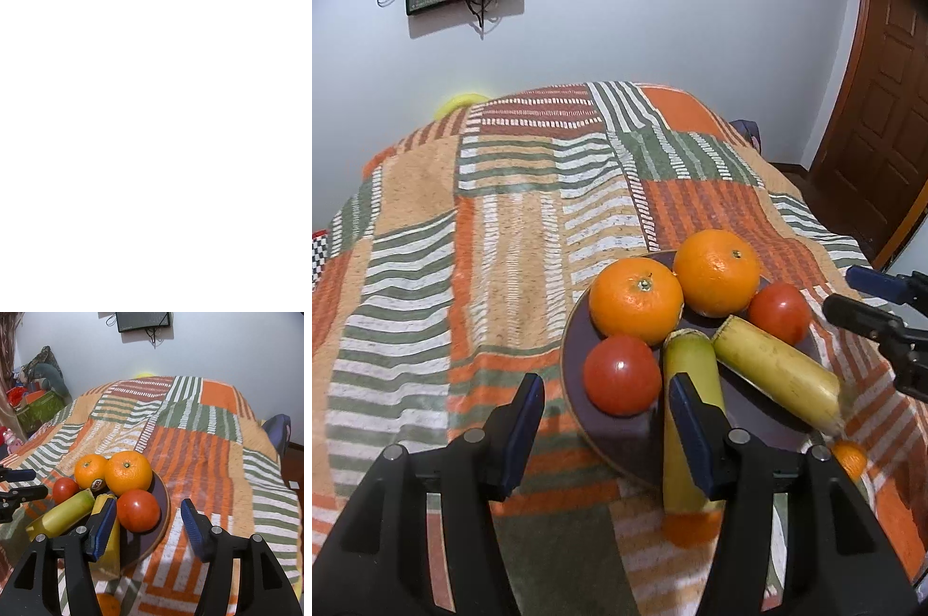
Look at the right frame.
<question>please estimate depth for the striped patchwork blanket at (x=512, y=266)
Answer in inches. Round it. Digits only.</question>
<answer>9</answer>
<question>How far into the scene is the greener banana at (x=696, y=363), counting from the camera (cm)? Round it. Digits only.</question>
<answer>16</answer>
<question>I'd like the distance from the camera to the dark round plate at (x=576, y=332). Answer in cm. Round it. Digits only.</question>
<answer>20</answer>
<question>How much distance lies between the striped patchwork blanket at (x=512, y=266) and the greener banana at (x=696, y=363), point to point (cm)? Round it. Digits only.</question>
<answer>17</answer>
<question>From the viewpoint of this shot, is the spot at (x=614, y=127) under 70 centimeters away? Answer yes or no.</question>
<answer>yes</answer>
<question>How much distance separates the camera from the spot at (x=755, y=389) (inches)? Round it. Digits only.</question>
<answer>7</answer>
